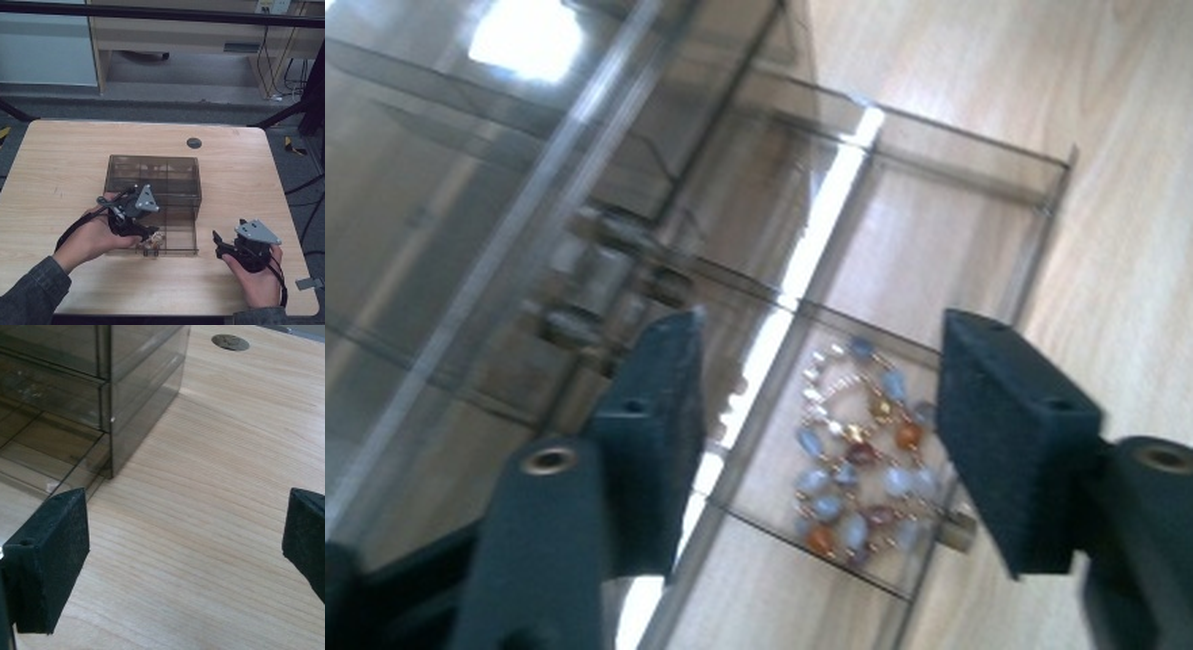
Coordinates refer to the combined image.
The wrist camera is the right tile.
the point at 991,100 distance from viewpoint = 23.3 centimeters
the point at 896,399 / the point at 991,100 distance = 12.8 centimeters
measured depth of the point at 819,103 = 23.8 centimeters
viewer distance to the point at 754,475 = 20.0 centimeters
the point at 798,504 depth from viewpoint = 19.4 centimeters
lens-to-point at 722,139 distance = 17.5 centimeters
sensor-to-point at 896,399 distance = 20.1 centimeters
